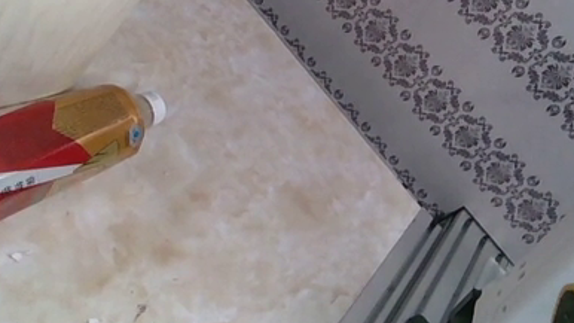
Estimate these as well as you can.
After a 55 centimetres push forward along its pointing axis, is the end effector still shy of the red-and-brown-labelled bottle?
No.
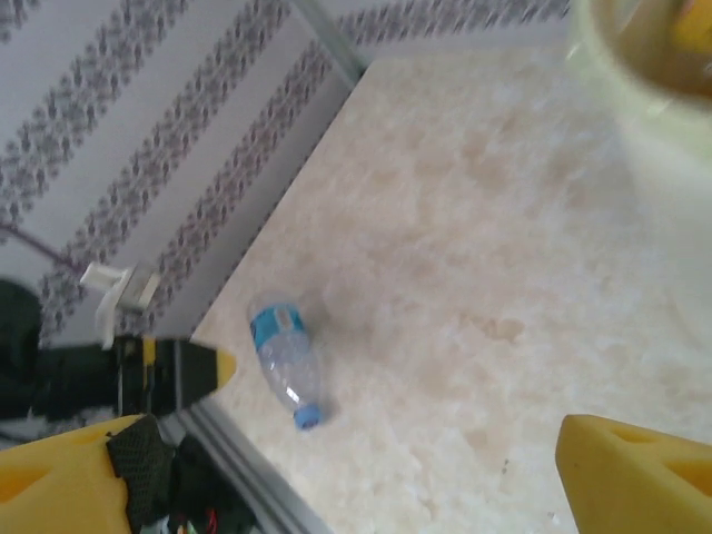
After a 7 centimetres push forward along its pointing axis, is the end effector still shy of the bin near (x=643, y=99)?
Yes.
